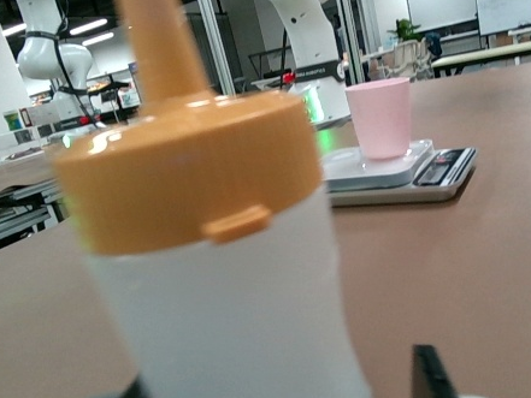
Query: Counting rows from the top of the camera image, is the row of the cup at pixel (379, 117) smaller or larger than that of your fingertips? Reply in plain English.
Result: The row number is smaller for the cup at pixel (379, 117).
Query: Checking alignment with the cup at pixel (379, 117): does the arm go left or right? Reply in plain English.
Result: In this image, the cup at pixel (379, 117) sits on the gripper's right.
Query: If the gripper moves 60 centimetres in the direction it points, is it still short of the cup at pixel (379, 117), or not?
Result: no
